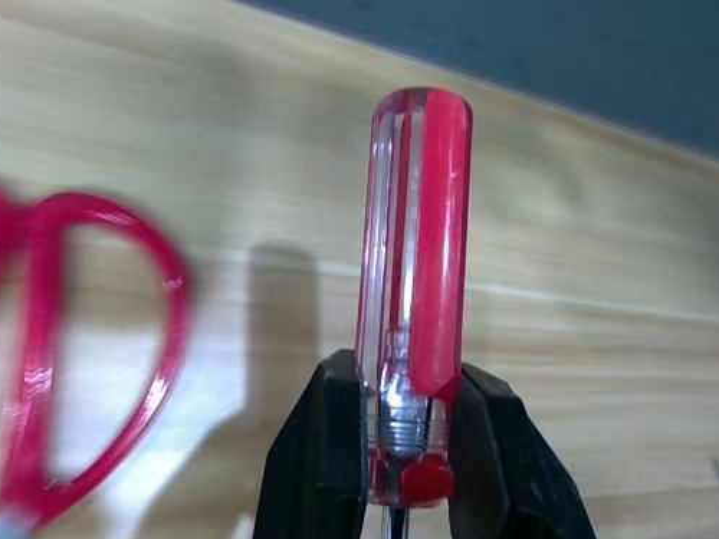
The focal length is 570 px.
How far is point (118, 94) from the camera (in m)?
0.18
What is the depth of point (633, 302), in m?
0.23
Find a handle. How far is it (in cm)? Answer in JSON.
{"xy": [32, 492], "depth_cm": 13.6}
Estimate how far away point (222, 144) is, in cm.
18.5
